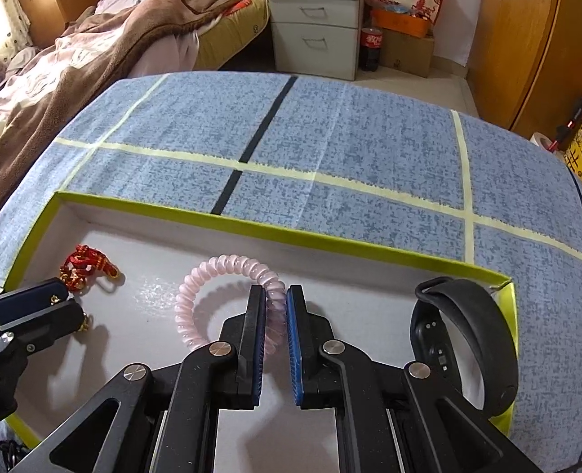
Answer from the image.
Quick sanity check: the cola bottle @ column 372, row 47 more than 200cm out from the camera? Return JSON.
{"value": false}
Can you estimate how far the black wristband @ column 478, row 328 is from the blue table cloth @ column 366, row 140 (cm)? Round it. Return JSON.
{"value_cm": 15}
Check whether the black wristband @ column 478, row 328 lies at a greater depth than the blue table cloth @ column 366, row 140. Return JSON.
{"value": false}
